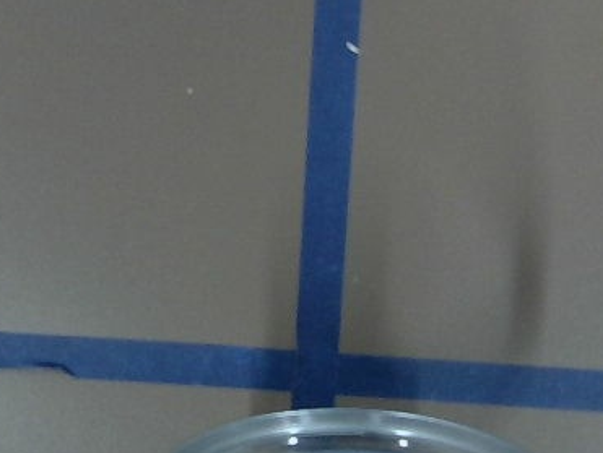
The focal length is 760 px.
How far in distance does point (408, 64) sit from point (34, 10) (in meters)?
0.079

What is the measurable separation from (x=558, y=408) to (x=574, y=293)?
26 millimetres

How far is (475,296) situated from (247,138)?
6.0 cm

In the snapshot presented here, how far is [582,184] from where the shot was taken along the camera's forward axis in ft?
0.540

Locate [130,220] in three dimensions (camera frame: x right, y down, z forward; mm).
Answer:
(-37, -1, 163)

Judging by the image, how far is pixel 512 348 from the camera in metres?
0.167

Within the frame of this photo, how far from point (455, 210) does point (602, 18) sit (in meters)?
0.050

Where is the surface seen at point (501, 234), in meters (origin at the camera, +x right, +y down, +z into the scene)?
(0.043, 0.002, 0.165)

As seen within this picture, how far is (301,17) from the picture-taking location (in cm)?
16.1

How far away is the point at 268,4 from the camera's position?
160 millimetres

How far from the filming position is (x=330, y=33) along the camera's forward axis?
161 mm

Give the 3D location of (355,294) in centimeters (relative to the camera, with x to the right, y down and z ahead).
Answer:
(1.2, 1.5, 16.6)

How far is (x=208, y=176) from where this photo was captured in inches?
6.41

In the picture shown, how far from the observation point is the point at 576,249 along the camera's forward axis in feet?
0.544

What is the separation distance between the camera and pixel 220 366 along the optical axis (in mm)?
166

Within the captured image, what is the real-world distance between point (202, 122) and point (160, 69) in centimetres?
1.4

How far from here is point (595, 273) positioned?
0.546ft
